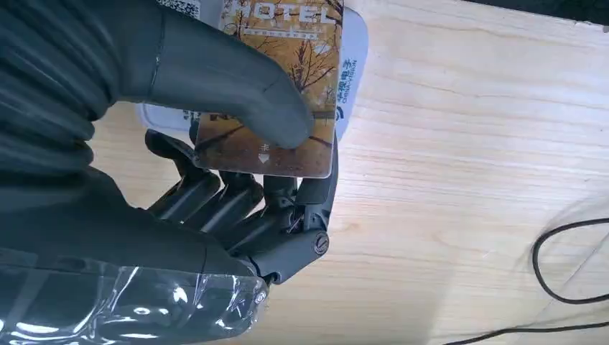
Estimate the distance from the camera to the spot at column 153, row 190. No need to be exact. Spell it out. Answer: two hundred forty-eight millimetres
